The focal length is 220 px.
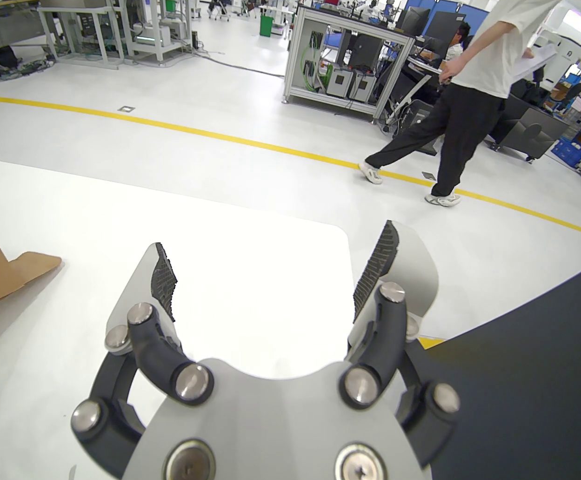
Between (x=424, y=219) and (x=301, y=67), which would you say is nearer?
(x=424, y=219)

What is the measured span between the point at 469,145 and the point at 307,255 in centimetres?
154.3

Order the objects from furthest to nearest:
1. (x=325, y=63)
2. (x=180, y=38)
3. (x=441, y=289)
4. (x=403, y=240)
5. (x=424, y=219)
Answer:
(x=180, y=38)
(x=325, y=63)
(x=424, y=219)
(x=441, y=289)
(x=403, y=240)

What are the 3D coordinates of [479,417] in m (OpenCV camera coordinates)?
(0.435, 0.409, 0.485)

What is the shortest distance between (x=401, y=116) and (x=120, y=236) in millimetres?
2808

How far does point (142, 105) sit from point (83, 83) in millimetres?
889

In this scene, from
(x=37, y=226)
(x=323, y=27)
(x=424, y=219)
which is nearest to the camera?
(x=37, y=226)

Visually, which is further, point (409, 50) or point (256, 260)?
point (409, 50)

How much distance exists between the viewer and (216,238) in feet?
1.277

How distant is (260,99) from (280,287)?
2.671m

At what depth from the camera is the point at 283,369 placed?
280 mm

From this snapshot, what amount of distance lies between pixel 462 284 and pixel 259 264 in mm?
1455

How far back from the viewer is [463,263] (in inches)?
56.11

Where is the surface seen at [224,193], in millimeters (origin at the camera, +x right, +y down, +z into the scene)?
(-424, -292, 1395)

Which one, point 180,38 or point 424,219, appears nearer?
point 424,219

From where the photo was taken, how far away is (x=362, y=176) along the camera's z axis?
180.8 cm

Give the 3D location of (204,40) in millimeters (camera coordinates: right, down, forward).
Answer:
(-1548, -3598, 3648)

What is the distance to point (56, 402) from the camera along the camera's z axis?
0.213 meters

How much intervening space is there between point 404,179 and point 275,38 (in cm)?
516.8

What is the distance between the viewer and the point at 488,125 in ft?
4.017

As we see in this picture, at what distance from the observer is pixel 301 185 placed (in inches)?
62.18

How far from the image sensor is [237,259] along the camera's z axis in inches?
14.56

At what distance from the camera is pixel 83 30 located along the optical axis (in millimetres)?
2370
